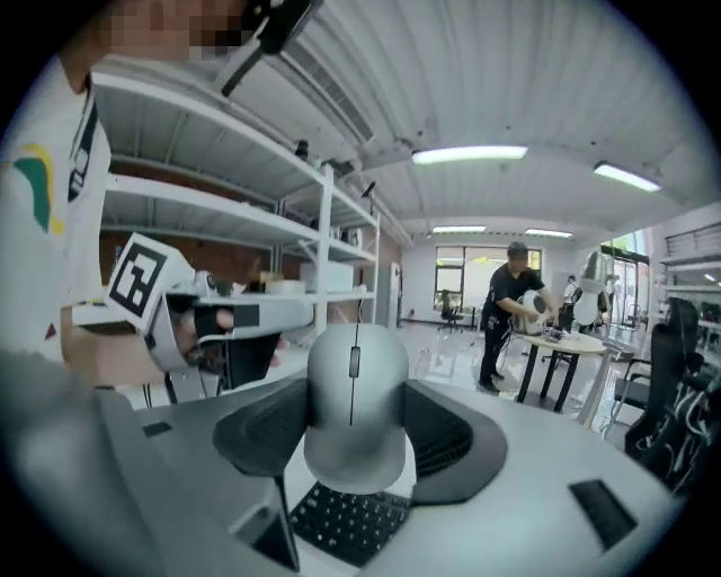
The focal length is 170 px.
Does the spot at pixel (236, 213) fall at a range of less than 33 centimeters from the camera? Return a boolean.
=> False
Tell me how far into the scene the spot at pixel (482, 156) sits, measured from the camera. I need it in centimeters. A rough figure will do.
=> 123 centimeters
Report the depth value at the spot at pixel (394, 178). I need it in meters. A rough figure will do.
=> 2.42 meters
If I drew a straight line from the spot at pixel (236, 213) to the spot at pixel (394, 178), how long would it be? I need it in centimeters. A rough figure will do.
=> 261 centimeters
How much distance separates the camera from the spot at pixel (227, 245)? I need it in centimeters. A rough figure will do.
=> 111 centimeters
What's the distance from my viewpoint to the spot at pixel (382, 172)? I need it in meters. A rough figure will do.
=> 2.30 meters
